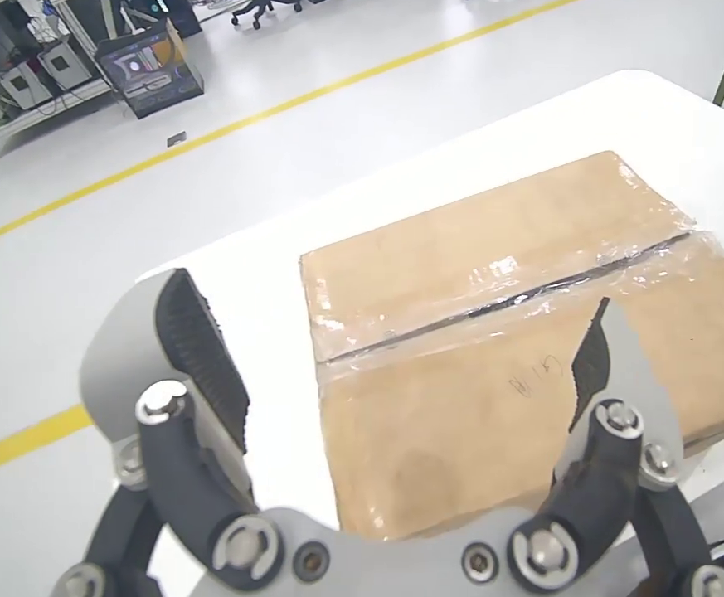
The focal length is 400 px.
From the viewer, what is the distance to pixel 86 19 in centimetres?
241.4

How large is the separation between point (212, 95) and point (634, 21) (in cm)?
252.3

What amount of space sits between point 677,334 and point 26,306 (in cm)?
218.1

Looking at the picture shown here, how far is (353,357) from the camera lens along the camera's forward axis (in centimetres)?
29.2

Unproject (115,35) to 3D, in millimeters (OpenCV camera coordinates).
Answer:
(-1533, -1626, 2422)

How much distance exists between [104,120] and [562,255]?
326.2 centimetres

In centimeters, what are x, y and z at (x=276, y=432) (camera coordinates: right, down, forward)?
(-9.5, 14.9, 45.6)

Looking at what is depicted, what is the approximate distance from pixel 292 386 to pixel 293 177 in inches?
57.82

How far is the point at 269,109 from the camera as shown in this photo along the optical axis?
7.287ft

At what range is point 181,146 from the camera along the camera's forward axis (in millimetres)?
2196

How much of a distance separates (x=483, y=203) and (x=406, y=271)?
0.098 metres

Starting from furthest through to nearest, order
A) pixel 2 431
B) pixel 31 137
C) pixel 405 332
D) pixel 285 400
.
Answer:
pixel 31 137 → pixel 2 431 → pixel 285 400 → pixel 405 332

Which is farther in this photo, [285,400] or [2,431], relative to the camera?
[2,431]

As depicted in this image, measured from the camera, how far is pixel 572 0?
7.228 ft

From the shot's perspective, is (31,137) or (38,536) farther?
(31,137)

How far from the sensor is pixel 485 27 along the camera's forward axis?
7.299ft

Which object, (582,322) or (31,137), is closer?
(582,322)

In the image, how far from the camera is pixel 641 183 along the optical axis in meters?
0.310

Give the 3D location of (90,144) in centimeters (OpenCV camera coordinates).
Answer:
(-168.7, -95.4, 250.4)

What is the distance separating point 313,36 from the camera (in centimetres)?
274.7

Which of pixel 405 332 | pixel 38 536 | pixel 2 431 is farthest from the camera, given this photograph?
pixel 2 431

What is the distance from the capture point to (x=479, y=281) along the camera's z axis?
300 mm

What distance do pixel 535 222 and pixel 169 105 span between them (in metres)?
2.859
